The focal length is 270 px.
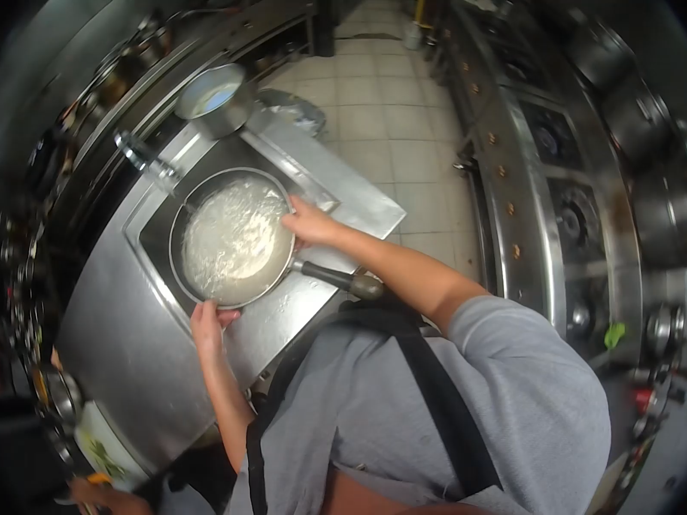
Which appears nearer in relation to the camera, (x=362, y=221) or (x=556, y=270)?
(x=362, y=221)

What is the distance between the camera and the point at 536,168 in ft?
2.25

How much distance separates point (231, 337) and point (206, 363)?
140 millimetres

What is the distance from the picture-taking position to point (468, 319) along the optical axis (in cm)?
24.0

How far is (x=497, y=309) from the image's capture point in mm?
233

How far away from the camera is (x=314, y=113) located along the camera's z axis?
1.02 metres

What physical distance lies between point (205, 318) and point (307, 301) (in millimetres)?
204

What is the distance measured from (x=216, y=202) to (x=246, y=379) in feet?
1.31

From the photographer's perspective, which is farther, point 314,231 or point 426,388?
point 314,231

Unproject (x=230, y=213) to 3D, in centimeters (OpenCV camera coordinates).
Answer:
(-25.0, -9.8, 54.4)

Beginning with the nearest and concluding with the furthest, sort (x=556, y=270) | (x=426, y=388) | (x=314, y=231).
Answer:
1. (x=426, y=388)
2. (x=314, y=231)
3. (x=556, y=270)

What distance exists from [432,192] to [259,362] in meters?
1.32

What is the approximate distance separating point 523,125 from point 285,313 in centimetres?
100.4

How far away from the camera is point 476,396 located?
0.15 meters

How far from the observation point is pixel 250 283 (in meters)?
0.53

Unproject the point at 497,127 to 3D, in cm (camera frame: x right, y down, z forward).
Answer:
(61.6, -52.4, 83.7)

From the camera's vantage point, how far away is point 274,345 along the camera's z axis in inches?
20.09

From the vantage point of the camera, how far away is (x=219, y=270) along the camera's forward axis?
0.52m

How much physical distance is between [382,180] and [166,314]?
50.86 inches

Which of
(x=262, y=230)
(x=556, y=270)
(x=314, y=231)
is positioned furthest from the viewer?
(x=556, y=270)

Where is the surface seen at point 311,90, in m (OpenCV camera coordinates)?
(-0.234, -1.184, 1.594)

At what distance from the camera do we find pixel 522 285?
75.7 cm
